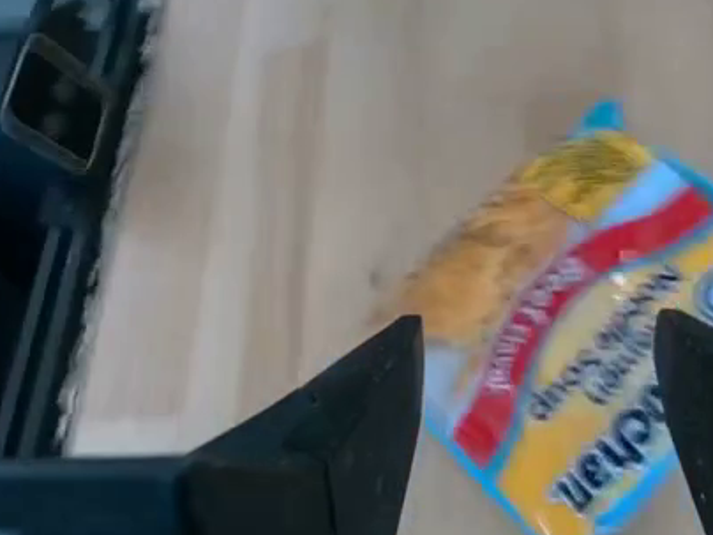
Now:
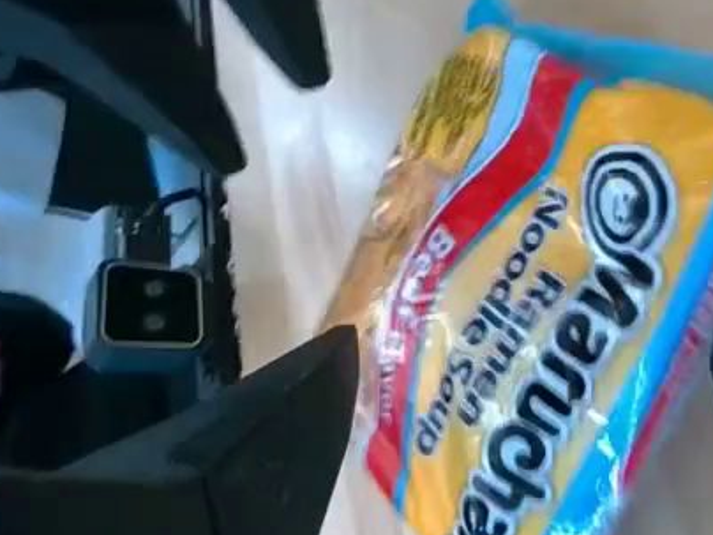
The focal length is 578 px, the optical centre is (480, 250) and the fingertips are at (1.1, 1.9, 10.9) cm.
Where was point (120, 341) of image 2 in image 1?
[24, 126]
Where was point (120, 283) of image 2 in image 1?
[33, 72]
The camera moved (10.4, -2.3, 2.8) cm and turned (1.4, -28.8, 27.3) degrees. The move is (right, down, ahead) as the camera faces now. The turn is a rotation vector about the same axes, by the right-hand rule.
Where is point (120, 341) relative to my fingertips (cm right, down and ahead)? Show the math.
Same point in image 1: (24, 126)
Lens distortion: small
With the camera's turn undone = (24, 126) rotated by (-1.4, 28.8, -27.3) degrees = (375, 281)
Parallax in x = 375 - 120 = 255 px
Pixels from centre = 375 - 480 = -105 px
Depth = (focal length * move right - pixels from centre * move ahead) / parallax = (578 * 10.4 - (-105) * 2.8) / 255 = (6011.2 - (-294)) / 255 = 6305.2 / 255 = 24.7 cm
Right of the camera ~ -15.5 cm
Down from the camera ~ 4.0 cm
From the fingertips = (right, down, depth) - fingertips = (-15.5, 4.0, 24.7) - (1.1, 1.9, 10.9) = (-16.6, 2.1, 13.8) cm
Would closing now pinch that exact spot? no
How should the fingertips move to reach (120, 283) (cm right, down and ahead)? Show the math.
Same point in image 1: (33, 72)
Lens distortion: small
With the camera's turn undone = (33, 72) rotated by (-1.4, 28.8, -27.3) degrees = (362, 240)
Parallax in x = 362 - 120 = 242 px
Pixels from centre = 362 - 480 = -118 px
Depth = (focal length * move right - pixels from centre * move ahead) / parallax = (578 * 10.4 - (-118) * 2.8) / 242 = (6011.2 - (-330.4)) / 242 = 6341.6 / 242 = 26.2 cm
Right of the camera ~ -16.5 cm
Down from the camera ~ 1.5 cm
From the fingertips = (right, down, depth) - fingertips = (-16.5, 1.5, 26.2) - (1.1, 1.9, 10.9) = (-17.6, -0.4, 15.3) cm
Would closing now pinch that exact spot? no
